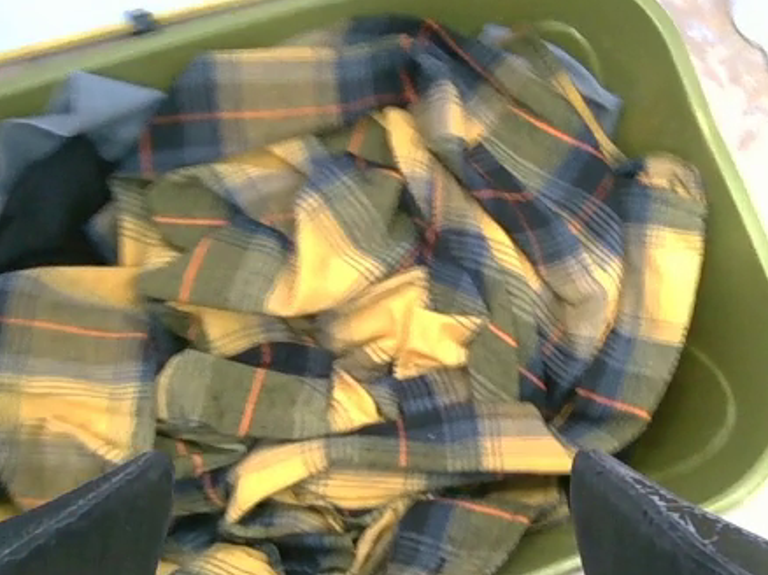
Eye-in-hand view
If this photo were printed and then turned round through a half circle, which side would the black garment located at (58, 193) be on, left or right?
Right
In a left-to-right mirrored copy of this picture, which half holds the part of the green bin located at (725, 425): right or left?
Left
